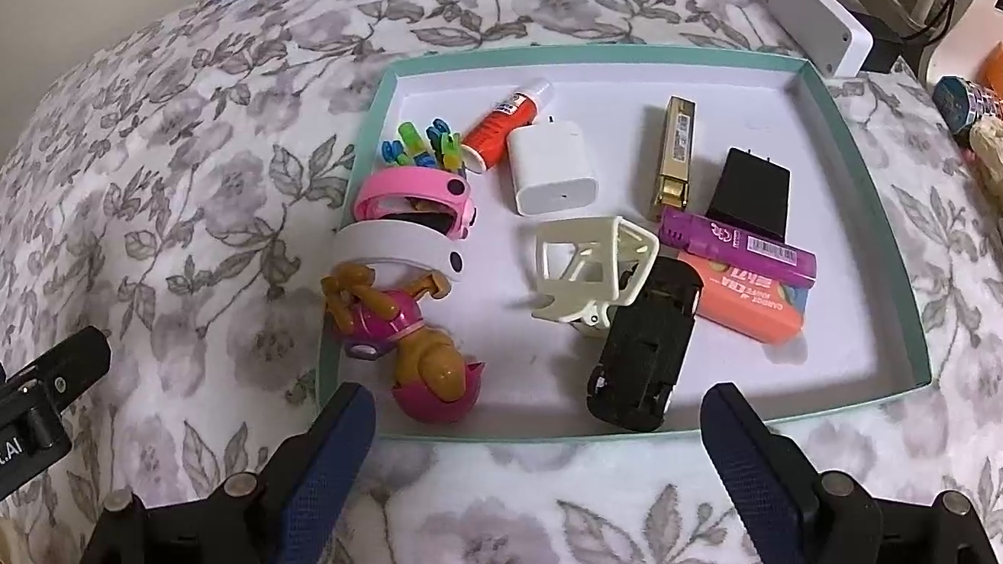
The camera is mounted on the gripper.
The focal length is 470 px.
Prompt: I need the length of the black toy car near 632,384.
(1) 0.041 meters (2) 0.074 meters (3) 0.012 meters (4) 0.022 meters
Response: 2

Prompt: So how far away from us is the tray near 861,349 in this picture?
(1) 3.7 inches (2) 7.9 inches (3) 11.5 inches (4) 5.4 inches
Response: 2

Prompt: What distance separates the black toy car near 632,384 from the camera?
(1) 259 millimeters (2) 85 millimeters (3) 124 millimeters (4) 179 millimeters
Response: 4

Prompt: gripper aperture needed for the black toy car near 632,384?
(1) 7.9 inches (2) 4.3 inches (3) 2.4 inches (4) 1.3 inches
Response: 4

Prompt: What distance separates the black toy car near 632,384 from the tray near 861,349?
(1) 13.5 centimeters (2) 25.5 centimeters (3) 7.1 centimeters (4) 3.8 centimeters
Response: 1

